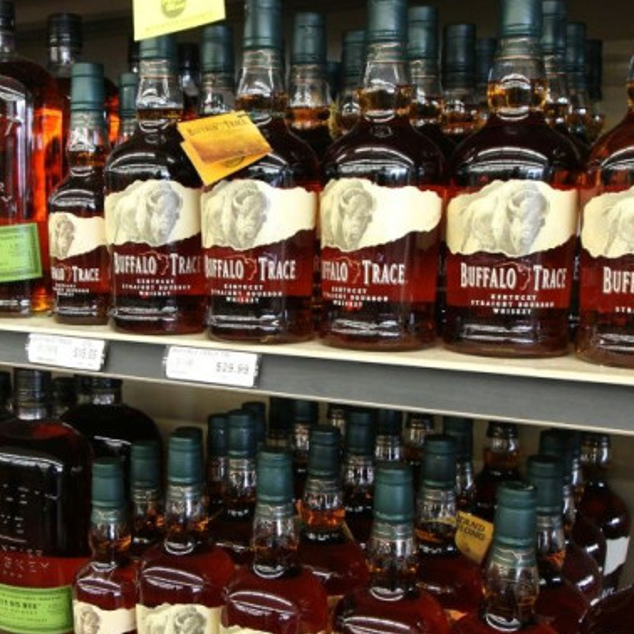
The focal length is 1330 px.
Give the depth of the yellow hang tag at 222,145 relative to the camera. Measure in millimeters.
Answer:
It's roughly 1045 millimeters from the lens.
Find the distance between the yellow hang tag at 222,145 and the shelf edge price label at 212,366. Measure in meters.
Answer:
Straight line: 0.174 meters.
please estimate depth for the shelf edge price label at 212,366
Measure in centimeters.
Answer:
The camera is 104.8 centimeters from the shelf edge price label at 212,366.
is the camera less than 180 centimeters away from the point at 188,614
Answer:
yep
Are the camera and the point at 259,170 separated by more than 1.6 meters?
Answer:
nope
